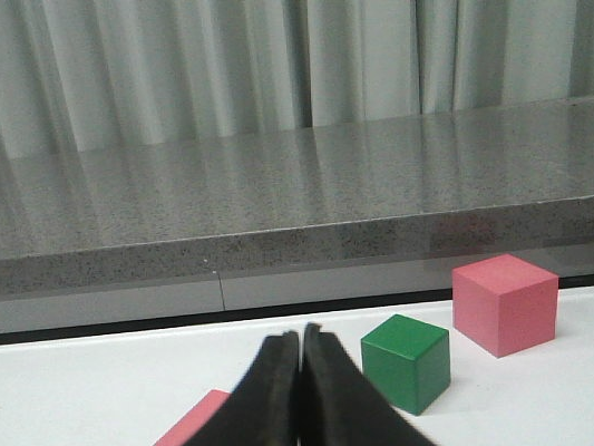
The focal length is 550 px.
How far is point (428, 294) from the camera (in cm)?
56.5
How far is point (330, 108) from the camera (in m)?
1.147
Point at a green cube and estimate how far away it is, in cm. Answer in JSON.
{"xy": [408, 360], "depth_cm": 38.9}
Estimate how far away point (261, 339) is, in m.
0.530
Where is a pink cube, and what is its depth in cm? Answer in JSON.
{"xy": [506, 303], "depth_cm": 44.0}
